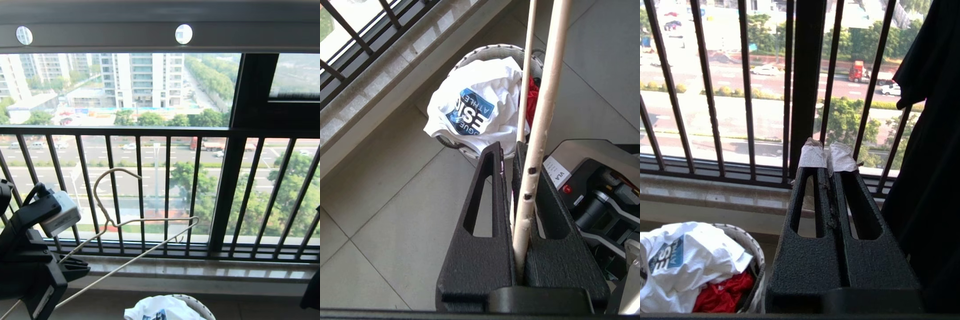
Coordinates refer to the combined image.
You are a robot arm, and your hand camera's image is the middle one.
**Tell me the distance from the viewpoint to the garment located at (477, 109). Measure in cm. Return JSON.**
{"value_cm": 83.1}

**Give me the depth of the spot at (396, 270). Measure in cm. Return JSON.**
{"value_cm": 121.2}

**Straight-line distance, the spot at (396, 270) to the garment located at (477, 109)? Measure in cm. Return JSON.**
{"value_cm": 79.6}

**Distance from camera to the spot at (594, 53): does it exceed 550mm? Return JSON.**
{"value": true}

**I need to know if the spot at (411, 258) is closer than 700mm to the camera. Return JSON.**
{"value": false}

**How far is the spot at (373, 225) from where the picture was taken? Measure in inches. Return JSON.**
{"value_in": 48.3}

